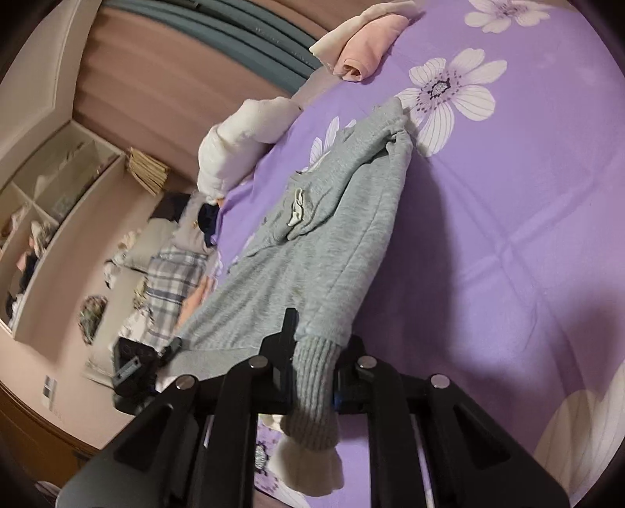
What is the depth value of the surface at x=190, y=149?
[a] 1.0 feet [b] 2.2 feet [c] 4.7 feet
-> c
What's the camera's distance to the surface at x=204, y=415?
[a] 0.3 feet [b] 0.2 feet
-> b
In terms of distance from the camera, does the surface at x=380, y=67 exceed the surface at x=133, y=143?
[a] Yes [b] No
-> b
Tell me the distance between the camera and the surface at x=429, y=209.
[a] 0.6 feet [b] 0.3 feet
-> a
What distance is the surface at x=153, y=124 from the camera at?
[a] 15.1 feet [b] 6.3 feet [c] 9.8 feet [d] 4.1 feet
-> d
From this vantage point, how far off is the surface at x=149, y=122?
[a] 4.0 feet [b] 2.2 feet
-> a
